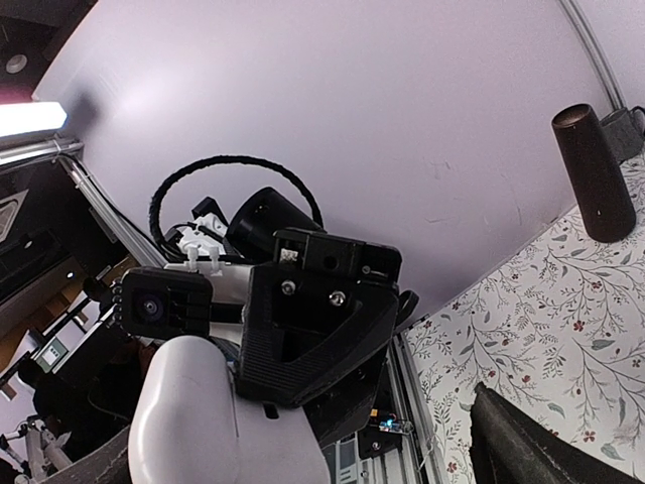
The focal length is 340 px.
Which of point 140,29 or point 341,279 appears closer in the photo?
point 341,279

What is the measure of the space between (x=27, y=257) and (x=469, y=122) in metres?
5.27

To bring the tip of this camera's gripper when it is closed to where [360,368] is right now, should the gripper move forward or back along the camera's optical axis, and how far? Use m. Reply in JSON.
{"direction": "forward", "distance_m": 0.058}

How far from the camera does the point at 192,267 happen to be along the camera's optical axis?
18.1cm

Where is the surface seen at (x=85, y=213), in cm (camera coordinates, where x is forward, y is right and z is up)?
(71.4, -59.6, 6.7)

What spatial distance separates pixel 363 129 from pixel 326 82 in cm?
10.8

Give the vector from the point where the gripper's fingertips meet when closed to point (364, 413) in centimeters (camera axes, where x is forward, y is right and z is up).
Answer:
(4.7, 1.7, -2.5)

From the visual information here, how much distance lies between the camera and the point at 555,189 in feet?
2.01

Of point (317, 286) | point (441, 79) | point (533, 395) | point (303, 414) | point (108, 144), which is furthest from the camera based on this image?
point (108, 144)

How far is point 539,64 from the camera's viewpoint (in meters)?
0.53

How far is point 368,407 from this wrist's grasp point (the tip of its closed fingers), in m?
0.06

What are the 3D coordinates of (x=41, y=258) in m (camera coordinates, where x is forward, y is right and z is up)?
(3.837, -4.115, -0.266)

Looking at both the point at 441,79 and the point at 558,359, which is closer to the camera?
the point at 558,359

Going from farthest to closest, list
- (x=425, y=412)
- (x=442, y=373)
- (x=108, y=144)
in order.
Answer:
(x=108, y=144) → (x=442, y=373) → (x=425, y=412)

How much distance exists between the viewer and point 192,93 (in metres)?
0.57

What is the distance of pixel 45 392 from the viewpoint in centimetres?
163.6

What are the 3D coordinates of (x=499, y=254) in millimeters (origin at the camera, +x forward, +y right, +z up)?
(663, 371, -30)

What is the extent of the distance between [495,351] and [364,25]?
1.898 feet

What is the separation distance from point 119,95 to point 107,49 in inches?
4.18

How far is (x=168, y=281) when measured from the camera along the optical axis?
161mm

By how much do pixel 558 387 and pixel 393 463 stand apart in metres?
0.24

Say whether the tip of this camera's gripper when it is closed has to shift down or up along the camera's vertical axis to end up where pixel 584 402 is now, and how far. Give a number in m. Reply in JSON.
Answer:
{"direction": "down", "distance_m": 0.134}

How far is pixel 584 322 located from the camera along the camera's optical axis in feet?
1.21

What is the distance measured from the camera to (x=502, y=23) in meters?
0.51

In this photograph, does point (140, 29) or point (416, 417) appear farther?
point (140, 29)

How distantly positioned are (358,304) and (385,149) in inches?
20.24

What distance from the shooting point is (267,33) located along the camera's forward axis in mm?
531
